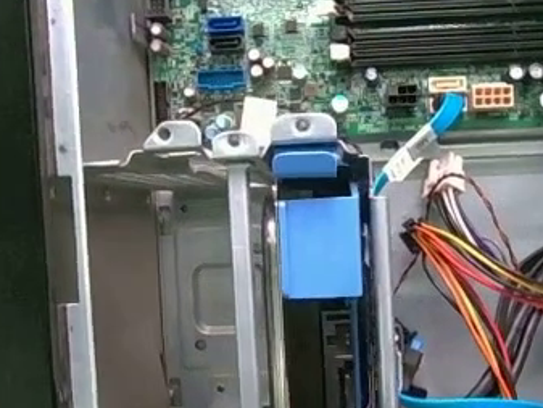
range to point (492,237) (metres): 0.310
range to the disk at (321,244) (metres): 0.167
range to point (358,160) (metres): 0.174
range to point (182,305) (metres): 0.327
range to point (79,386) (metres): 0.162
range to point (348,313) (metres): 0.171
